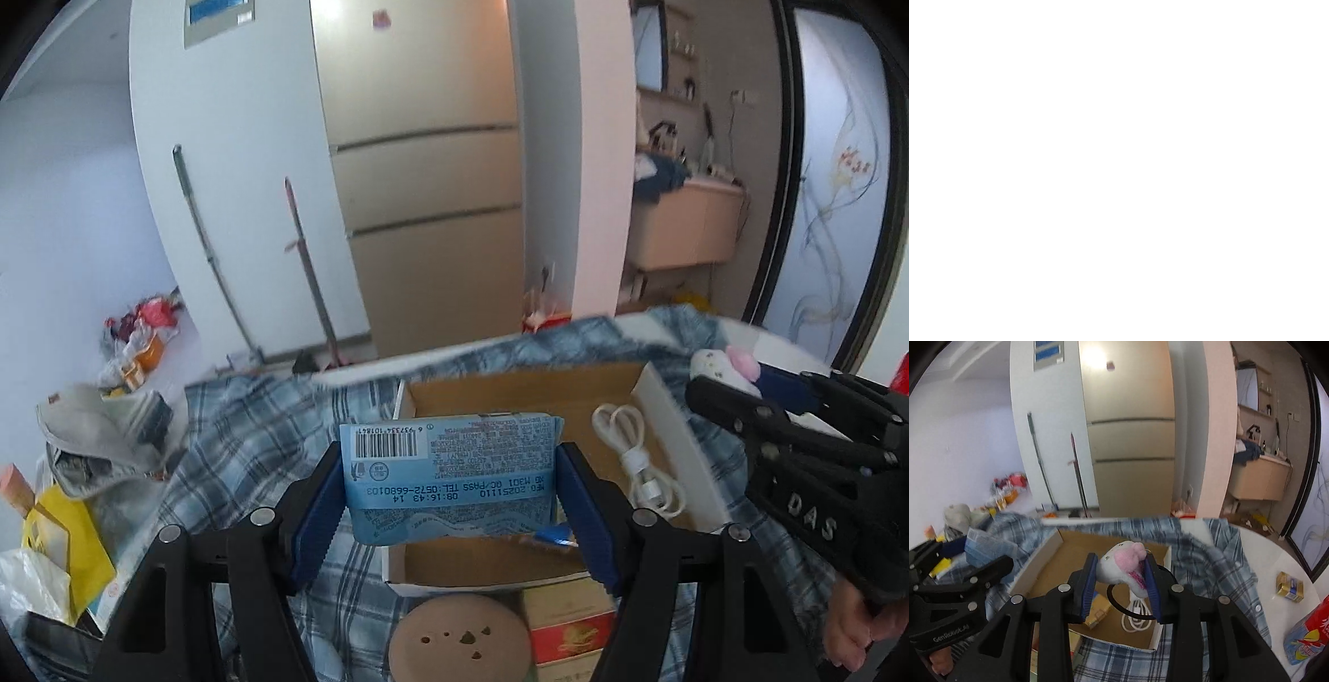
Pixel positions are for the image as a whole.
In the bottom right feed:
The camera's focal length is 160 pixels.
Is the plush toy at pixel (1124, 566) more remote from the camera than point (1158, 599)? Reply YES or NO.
YES
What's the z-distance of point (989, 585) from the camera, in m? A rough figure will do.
0.09 m
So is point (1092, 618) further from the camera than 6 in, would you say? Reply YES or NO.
YES
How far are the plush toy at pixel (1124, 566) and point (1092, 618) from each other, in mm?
155 mm
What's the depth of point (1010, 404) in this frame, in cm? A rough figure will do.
210 cm
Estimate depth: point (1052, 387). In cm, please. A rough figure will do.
103 cm
